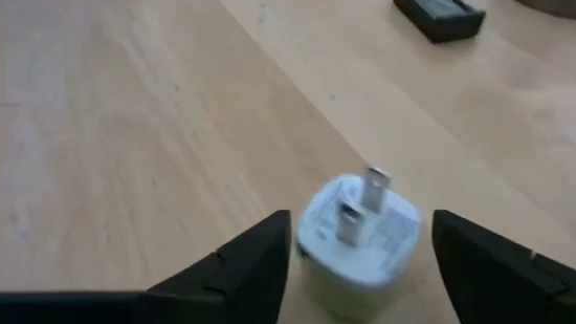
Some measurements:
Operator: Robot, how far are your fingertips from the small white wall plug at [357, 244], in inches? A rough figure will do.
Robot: approx. 1 in
